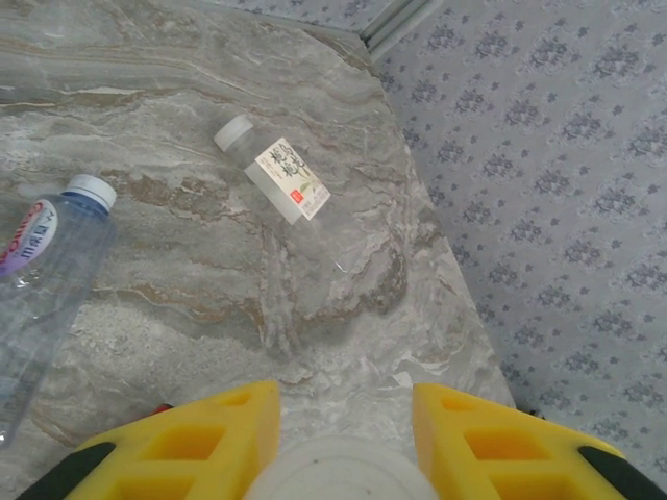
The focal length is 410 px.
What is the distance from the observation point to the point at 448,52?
66.8 centimetres

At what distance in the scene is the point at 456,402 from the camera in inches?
3.14

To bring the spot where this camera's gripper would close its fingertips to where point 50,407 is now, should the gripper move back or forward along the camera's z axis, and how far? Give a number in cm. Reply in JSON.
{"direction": "forward", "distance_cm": 18.3}

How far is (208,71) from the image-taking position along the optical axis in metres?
0.45

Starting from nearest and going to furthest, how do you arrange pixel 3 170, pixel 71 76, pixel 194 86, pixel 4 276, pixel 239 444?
pixel 239 444
pixel 4 276
pixel 3 170
pixel 71 76
pixel 194 86

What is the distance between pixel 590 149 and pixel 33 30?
2.154ft

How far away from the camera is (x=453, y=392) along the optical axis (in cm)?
8.4

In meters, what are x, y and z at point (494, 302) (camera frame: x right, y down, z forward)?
(0.278, 0.093, 0.728)

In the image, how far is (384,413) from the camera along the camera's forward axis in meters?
0.47

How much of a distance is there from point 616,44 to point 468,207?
302 millimetres

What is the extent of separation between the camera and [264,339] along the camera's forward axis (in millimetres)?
401

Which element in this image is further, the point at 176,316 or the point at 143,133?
the point at 143,133

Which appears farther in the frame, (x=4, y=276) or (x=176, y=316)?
(x=176, y=316)

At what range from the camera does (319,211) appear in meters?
0.50

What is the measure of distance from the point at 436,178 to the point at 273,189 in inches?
16.36

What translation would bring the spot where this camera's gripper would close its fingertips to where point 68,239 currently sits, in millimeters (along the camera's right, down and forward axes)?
(-184, -43, 181)

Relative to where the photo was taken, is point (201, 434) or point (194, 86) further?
point (194, 86)

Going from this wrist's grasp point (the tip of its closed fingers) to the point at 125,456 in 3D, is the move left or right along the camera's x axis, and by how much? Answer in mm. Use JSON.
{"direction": "left", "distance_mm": 33}

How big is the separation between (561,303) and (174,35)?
658 millimetres

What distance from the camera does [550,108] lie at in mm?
592

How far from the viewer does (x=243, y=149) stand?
405mm

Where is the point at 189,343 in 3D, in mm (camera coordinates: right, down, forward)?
(-129, 80, 351)

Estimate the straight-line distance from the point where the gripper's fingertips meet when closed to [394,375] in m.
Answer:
0.43

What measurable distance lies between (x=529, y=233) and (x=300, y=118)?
16.02 inches

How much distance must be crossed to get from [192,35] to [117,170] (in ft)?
0.65

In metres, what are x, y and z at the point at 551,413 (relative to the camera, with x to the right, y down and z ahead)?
(0.392, 0.299, 0.744)

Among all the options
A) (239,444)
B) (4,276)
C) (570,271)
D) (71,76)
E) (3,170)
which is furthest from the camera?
(570,271)
